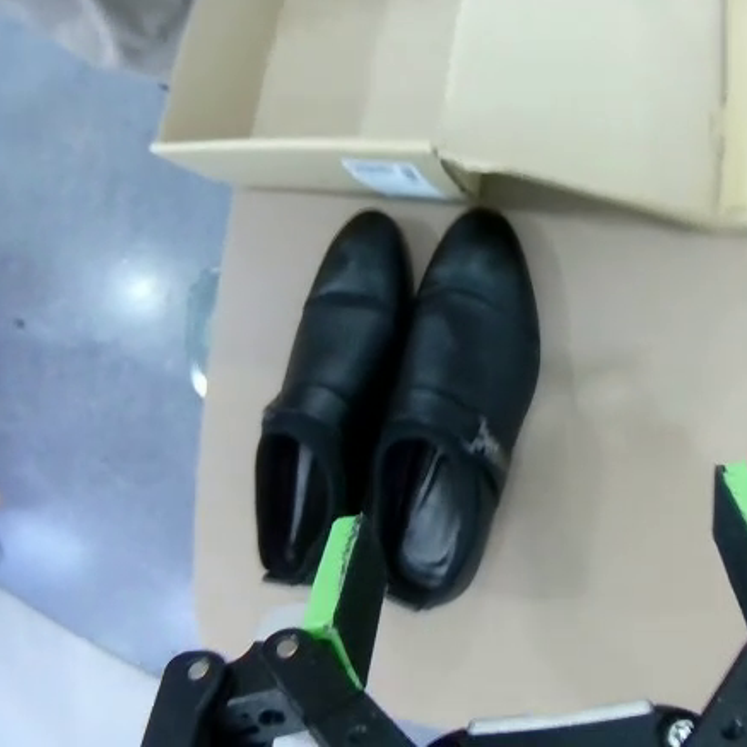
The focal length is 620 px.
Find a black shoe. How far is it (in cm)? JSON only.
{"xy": [469, 371], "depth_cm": 39.0}
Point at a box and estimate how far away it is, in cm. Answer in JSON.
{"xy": [400, 62], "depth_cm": 47.2}
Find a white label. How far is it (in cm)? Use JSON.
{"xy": [394, 178], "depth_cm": 40.1}
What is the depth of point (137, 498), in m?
1.636
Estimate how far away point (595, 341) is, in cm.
43.1
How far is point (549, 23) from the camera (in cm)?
34.2
